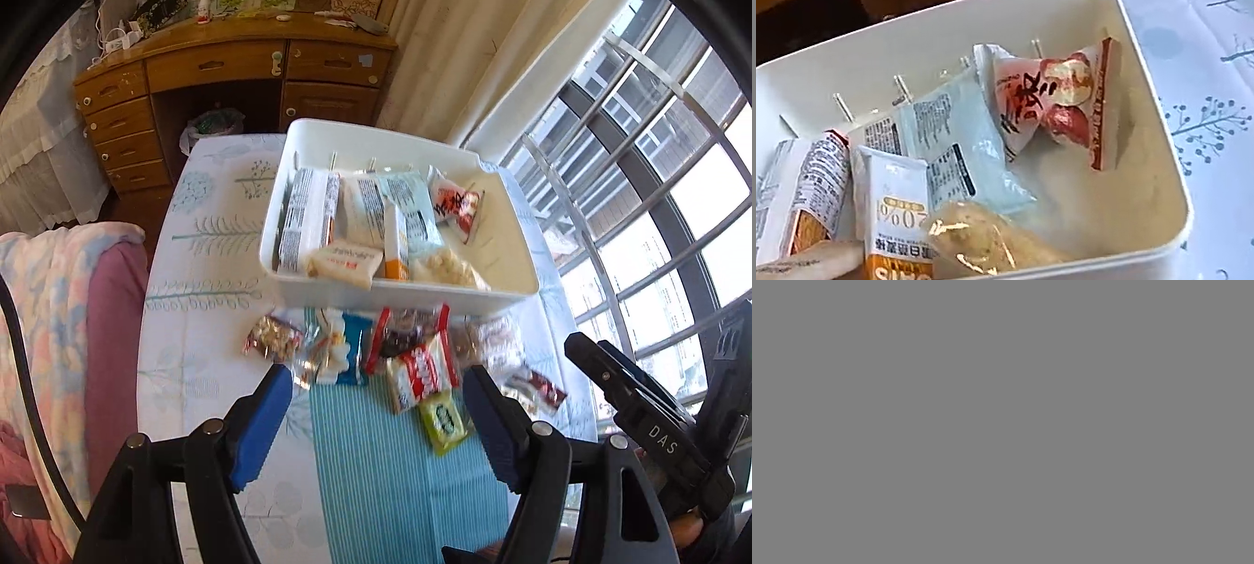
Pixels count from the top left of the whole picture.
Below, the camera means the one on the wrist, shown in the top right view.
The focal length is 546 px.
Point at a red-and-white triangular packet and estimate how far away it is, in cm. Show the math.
Pixel: (1063, 106)
Endpoints: (989, 103), (1118, 103)
Size in the image = 1118 - 989 = 129 px
Physical size ≈ 9.0 cm
Depth = focal length * physical size / size in the image = 546 * 9.0 / 129 = 38.1 cm
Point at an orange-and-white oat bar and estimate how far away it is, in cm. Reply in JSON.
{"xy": [894, 226], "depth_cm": 33.2}
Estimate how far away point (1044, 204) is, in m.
0.367
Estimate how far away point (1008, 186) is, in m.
0.349
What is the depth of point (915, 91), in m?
0.459
